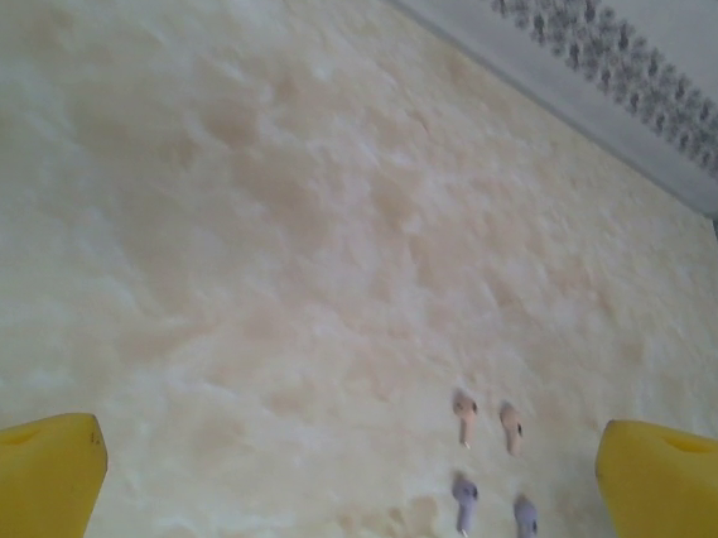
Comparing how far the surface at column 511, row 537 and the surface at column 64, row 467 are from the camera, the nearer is the surface at column 64, row 467.
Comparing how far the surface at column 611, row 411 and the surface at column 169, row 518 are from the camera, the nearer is the surface at column 169, row 518.
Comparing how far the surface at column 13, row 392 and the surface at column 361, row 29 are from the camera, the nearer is the surface at column 13, row 392.
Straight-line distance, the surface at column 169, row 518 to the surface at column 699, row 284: 0.710m.
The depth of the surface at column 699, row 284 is 0.673m.
